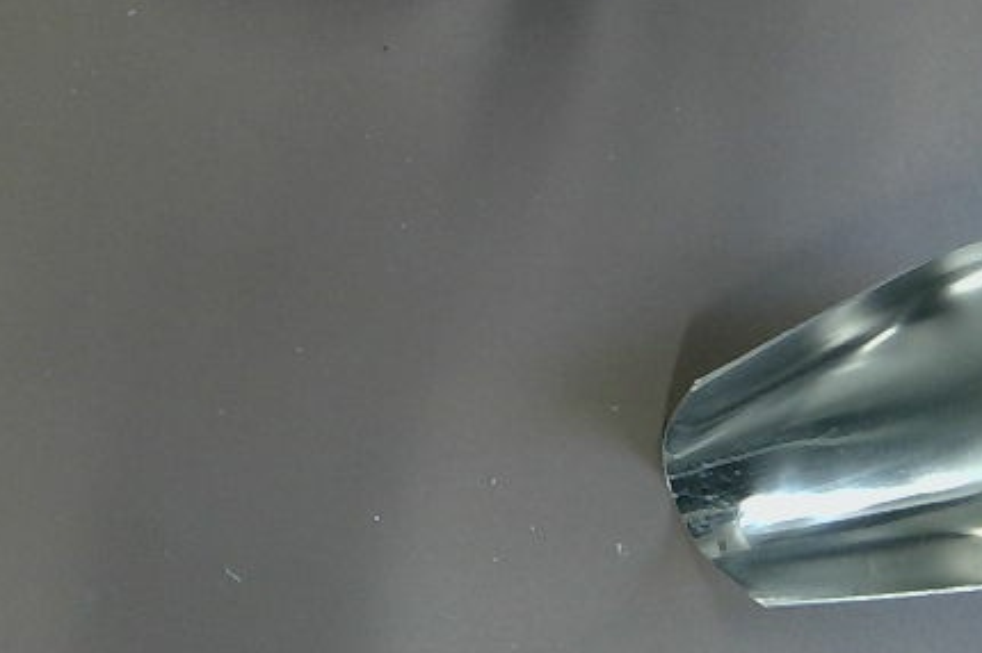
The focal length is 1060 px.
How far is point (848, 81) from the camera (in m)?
0.327
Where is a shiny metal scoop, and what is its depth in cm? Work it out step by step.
Pixel: (951, 423)
Edges: (926, 264), (969, 590)
Apparent size = √((969 - 926)² + (590 - 264)²) = 329 px
True size ≈ 9.8 cm
Depth = focal length · true size / apparent size = 1060 · 9.8 / 329 = 31.6 cm
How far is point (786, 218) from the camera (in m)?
0.326
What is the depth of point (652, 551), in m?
0.325
